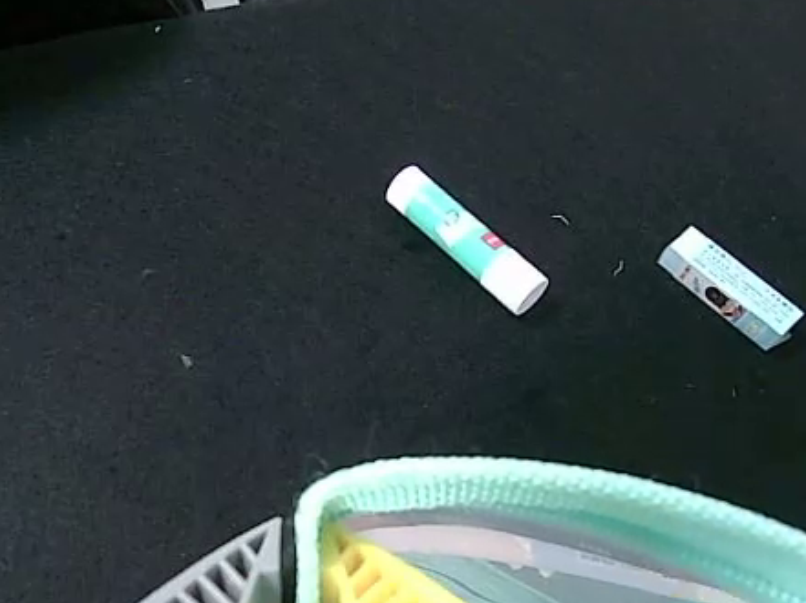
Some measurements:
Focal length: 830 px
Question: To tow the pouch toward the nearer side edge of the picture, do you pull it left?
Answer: no

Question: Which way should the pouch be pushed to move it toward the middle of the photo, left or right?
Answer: left

